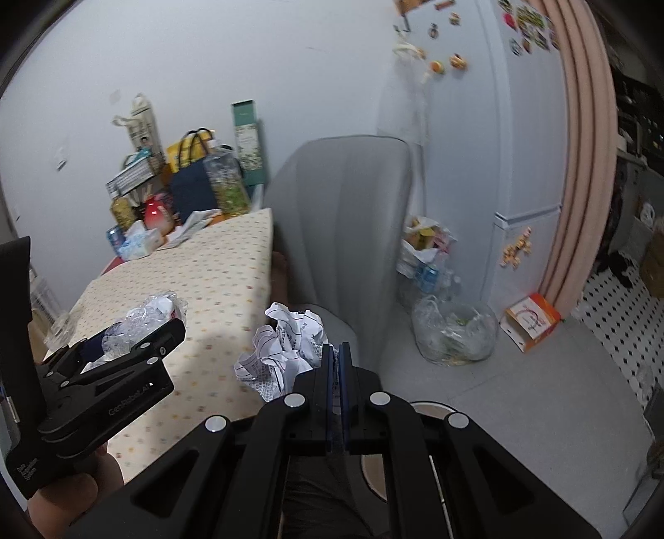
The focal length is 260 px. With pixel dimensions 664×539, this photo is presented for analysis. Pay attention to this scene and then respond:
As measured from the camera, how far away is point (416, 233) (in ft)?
3.623

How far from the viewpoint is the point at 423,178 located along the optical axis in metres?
1.097

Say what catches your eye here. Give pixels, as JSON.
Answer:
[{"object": "clear plastic bag", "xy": [454, 336]}]

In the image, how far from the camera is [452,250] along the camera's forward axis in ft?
3.533

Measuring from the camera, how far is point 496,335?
2.501ft

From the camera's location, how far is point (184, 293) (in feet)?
1.301

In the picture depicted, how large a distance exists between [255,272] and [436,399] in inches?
32.66

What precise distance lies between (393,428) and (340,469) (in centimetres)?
38.0

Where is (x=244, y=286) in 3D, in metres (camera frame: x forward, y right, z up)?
(0.381, -0.135, -0.003)

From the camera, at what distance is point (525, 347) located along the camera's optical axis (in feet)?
2.876

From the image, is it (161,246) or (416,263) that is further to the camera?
(416,263)

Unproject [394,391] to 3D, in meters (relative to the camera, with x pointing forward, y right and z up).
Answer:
(0.924, 0.245, -0.420)

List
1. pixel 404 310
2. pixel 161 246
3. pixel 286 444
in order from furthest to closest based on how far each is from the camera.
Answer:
pixel 404 310
pixel 161 246
pixel 286 444

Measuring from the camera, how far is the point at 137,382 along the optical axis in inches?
3.39

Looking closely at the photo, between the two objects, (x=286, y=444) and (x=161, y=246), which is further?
(x=161, y=246)

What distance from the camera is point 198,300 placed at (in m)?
0.371

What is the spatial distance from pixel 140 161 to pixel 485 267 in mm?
1424

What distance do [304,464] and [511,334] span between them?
111.7 centimetres
